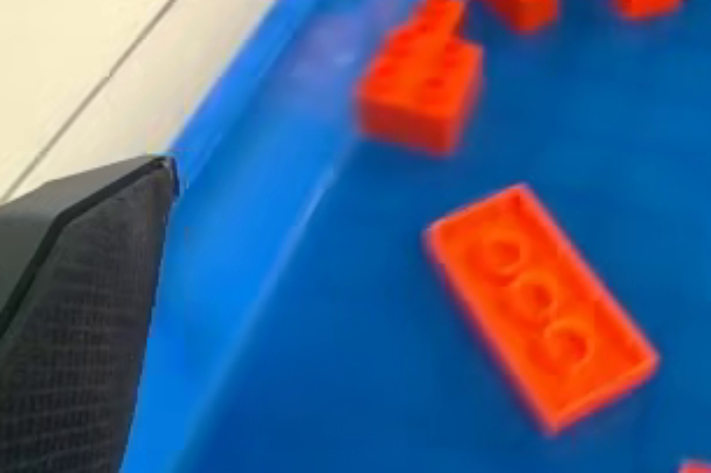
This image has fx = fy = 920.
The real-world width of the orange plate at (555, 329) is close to 1.2 in.
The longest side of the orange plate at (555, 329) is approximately 2.3 in.
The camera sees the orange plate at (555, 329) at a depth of 8.4 in.
